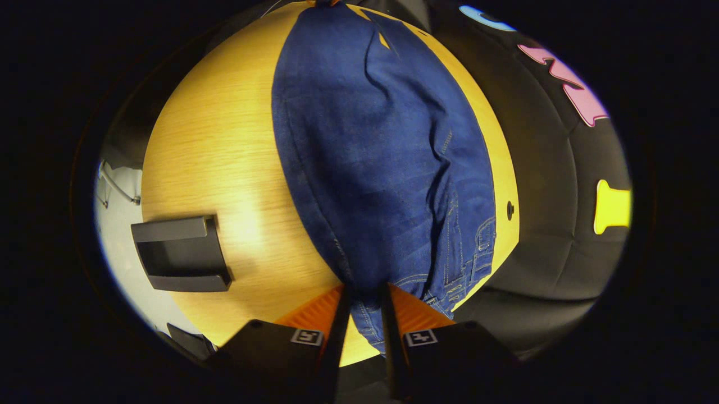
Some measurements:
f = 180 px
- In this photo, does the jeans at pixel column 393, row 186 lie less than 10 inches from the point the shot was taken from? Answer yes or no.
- yes
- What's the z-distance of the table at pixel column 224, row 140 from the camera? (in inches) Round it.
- 3 inches
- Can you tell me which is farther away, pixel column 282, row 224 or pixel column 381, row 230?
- pixel column 381, row 230
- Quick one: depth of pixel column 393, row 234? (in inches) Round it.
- 5 inches
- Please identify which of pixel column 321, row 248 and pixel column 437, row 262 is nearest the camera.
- pixel column 321, row 248
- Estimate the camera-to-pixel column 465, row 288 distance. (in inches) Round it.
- 7 inches
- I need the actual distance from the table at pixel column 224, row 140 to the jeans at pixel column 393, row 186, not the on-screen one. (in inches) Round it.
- 5 inches
